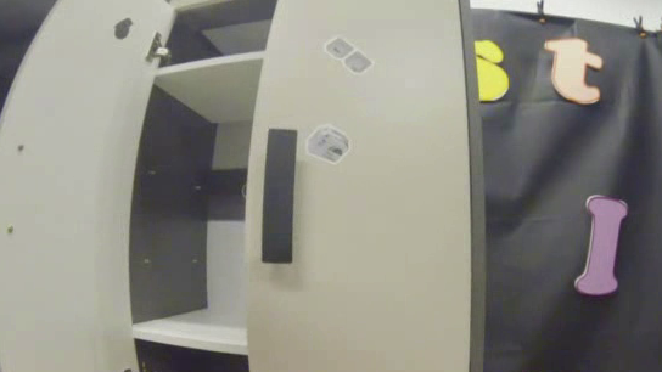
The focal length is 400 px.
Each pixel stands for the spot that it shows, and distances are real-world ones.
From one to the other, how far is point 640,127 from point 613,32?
1.299 feet

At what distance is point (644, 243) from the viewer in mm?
777

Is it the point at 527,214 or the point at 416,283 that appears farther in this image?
the point at 527,214

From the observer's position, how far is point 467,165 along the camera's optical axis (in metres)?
0.45

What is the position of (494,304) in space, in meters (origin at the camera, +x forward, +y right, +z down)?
(0.887, 0.414, 0.342)

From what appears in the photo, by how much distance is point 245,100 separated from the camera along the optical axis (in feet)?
2.32

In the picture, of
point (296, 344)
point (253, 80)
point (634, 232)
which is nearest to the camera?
point (296, 344)

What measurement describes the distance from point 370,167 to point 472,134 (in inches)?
5.39

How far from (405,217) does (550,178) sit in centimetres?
68.0

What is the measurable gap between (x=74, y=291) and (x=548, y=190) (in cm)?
104.0

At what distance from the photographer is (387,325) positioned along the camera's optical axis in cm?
41.0

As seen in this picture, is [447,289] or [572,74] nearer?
[447,289]

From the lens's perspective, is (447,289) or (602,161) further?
(602,161)

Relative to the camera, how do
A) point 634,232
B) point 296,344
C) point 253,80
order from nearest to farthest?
point 296,344
point 253,80
point 634,232

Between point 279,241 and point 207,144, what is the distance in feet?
1.59

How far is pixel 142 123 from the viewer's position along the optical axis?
583 mm

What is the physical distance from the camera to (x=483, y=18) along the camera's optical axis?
107.7cm

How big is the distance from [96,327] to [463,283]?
0.50m

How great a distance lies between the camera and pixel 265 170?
1.396ft

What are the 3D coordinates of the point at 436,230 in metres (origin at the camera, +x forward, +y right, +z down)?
(0.432, 0.121, 0.057)

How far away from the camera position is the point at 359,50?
471 mm

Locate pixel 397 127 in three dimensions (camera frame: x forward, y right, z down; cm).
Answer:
(45.5, 7.7, -8.1)

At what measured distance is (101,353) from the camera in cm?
44.1
